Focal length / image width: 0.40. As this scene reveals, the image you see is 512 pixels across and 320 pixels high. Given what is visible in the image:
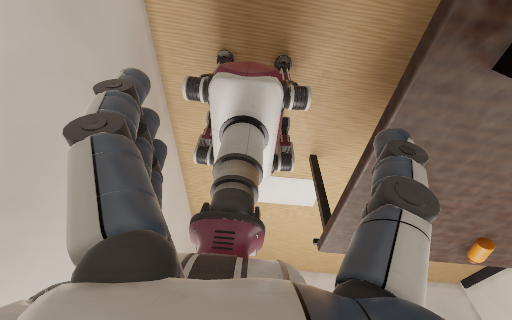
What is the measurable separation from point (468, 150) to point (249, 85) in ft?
2.238

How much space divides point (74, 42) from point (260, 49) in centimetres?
79.6

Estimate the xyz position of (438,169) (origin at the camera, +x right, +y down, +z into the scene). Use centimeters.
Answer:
(57.4, 3.0, 68.0)

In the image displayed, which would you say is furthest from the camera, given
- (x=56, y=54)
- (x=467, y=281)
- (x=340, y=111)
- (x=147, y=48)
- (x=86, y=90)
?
(x=467, y=281)

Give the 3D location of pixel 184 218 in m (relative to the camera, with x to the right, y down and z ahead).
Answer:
(-0.658, 0.539, 1.989)

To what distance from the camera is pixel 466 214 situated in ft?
2.681

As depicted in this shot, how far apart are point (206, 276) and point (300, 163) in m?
1.422

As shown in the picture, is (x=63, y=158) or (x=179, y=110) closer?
(x=63, y=158)

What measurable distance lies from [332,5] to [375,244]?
4.117 feet

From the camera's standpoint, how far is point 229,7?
1.045 m

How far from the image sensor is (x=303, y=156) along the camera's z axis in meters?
1.627

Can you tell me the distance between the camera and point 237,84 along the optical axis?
0.721m

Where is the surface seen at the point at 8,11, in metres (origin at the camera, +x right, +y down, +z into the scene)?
(-0.576, -0.346, 0.503)

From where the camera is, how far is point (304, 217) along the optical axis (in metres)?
2.135

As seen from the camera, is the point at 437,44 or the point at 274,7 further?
the point at 274,7

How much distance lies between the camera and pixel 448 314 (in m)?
2.672

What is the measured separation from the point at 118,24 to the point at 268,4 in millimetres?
665

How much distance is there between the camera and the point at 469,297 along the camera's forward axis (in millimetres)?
2778

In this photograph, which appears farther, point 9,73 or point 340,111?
point 340,111

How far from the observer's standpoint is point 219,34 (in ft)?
3.683

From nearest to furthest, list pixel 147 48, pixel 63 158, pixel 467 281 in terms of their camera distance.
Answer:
pixel 63 158
pixel 147 48
pixel 467 281

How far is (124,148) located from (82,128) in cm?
1.7

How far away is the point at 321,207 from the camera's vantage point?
1244 mm
